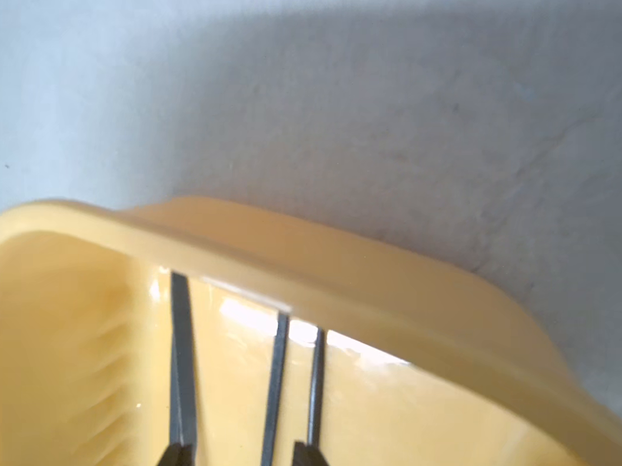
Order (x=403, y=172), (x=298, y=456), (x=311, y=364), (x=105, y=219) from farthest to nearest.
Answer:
(x=311, y=364)
(x=403, y=172)
(x=298, y=456)
(x=105, y=219)

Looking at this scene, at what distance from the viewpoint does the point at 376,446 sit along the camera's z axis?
0.137m

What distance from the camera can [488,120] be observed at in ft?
0.354

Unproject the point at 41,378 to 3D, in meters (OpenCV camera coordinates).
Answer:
(-0.095, 0.048, 0.123)

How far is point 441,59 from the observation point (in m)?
0.107

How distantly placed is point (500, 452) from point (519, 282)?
0.048 meters

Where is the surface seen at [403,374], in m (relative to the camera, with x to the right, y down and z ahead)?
(0.027, 0.041, 0.128)

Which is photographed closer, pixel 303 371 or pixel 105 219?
pixel 105 219

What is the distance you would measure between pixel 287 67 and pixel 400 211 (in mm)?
51

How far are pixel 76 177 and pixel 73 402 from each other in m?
0.086

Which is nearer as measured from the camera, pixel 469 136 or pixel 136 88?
pixel 469 136

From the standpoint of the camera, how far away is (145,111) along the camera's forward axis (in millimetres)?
136

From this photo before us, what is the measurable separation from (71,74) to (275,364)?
0.129 m

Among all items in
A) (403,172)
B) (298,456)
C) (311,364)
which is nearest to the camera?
(298,456)

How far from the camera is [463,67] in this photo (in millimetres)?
106

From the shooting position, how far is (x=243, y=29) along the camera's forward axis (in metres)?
0.119

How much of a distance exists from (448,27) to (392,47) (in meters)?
0.013

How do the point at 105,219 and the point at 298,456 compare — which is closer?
the point at 105,219

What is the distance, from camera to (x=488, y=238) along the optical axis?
114mm

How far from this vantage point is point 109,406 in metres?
0.158

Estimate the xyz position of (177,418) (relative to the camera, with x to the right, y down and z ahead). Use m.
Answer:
(-0.058, 0.074, 0.160)

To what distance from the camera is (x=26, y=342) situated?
0.376ft

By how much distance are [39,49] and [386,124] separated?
0.452 ft
